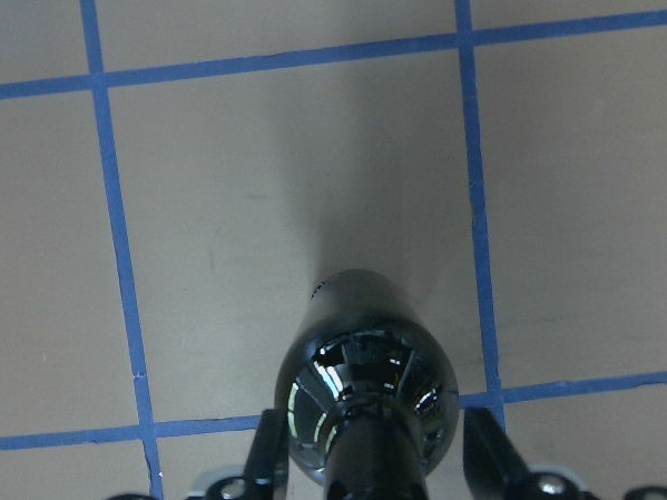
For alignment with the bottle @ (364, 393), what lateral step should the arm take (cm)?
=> Close to 0.2 centimetres to the left.
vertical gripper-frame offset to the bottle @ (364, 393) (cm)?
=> A correction of 0.4 centimetres up.
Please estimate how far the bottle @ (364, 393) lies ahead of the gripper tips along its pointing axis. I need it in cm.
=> Close to 2.4 centimetres.
